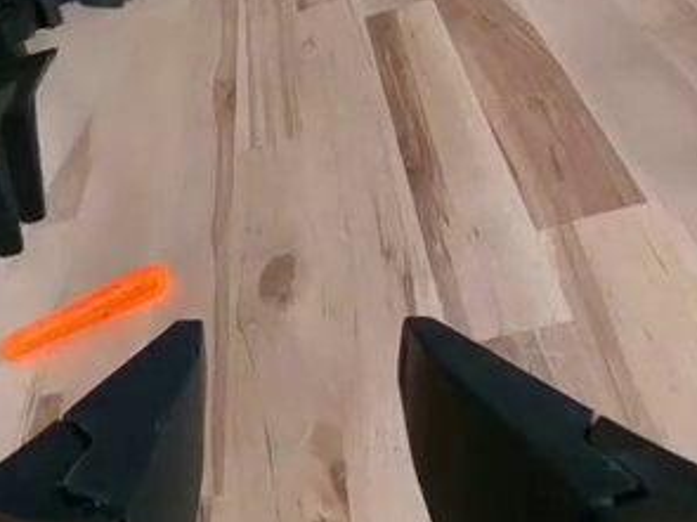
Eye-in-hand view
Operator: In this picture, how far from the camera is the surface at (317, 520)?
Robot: roughly 10.1 in
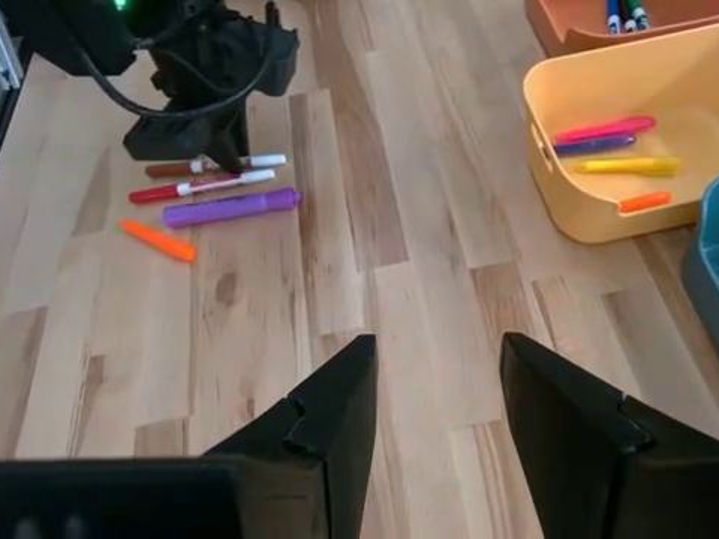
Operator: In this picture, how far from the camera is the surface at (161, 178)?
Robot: roughly 19.2 in
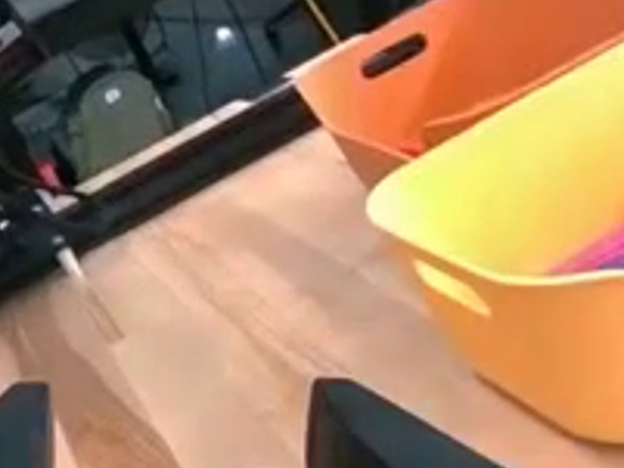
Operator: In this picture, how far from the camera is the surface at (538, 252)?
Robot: roughly 18.5 in
